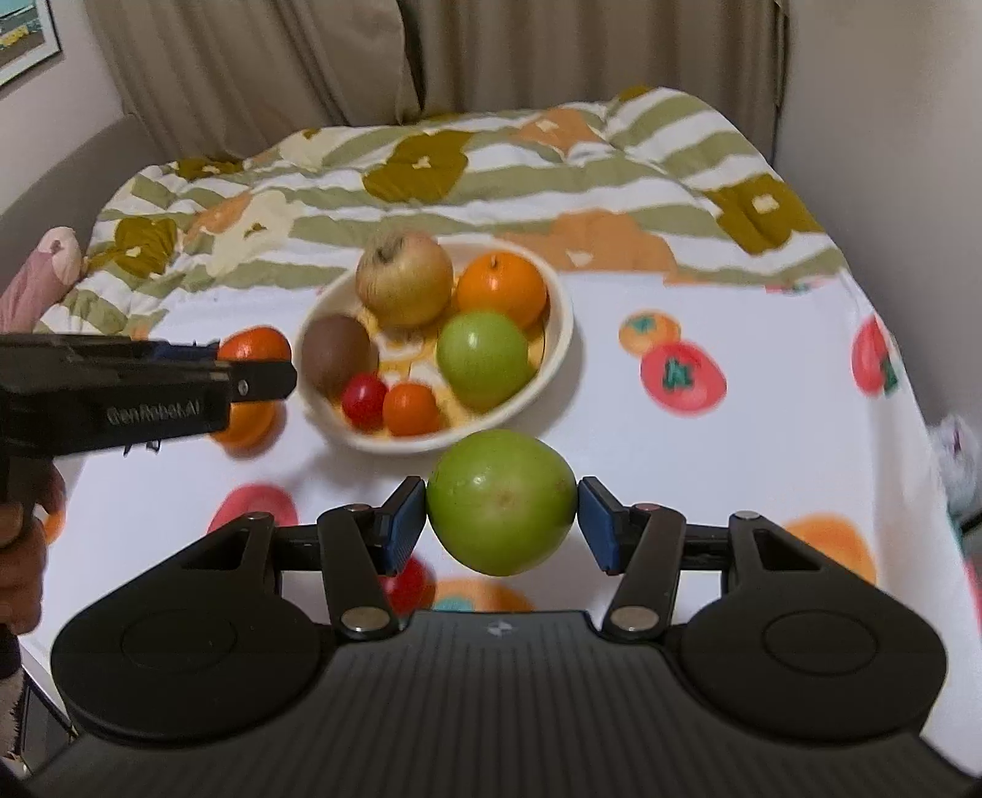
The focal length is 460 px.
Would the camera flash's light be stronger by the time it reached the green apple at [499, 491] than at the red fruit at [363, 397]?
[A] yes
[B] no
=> A
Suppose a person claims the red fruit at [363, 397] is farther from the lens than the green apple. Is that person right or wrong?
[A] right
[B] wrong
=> A
